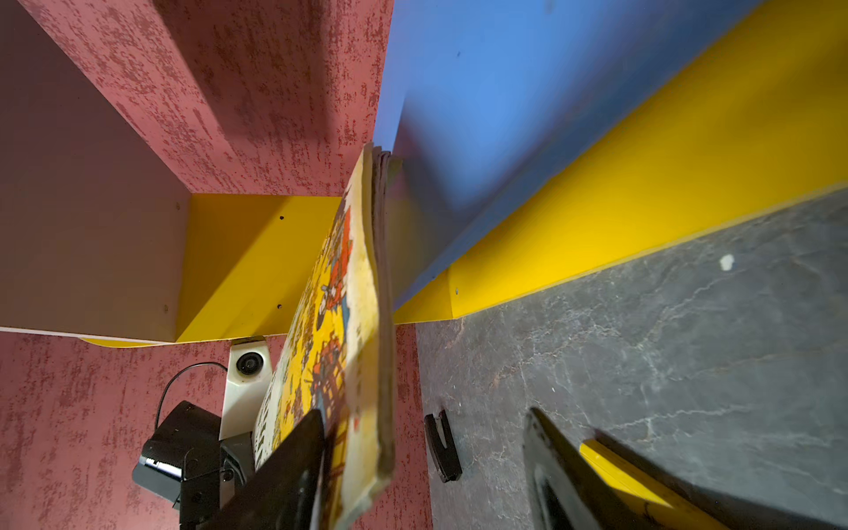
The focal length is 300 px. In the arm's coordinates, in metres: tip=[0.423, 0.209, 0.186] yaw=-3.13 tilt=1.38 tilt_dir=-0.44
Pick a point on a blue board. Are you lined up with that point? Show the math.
Blue board: at (510, 81)
Spot straight below the gripper: (786, 375)
Offset right in the picture ~ 0.019 m, after correcting for the viewing angle (in raw pixels, the point is left of the landing spot)
Offset up in the picture ~ 0.095 m
Picture right, in the arm's axes = (cos(yaw), sin(yaw)) = (cos(-3.13), sin(-3.13)) = (-1.000, -0.012)
Picture up, in the arm's axes = (-sin(yaw), cos(yaw)) = (0.012, -1.000)
Move = offset right * picture right + offset up * picture up = 0.019 * (-1.000, -0.012) + 0.095 * (0.012, -1.000) = (-0.018, -0.095) m
Target = tip + move = (0.423, 0.209) + (-0.018, -0.095) = (0.405, 0.114) m
Length of the move = sqrt((-0.018)**2 + (-0.095)**2) = 0.097 m
Lined up (within 0.02 m)? 0.097 >= 0.02, so no
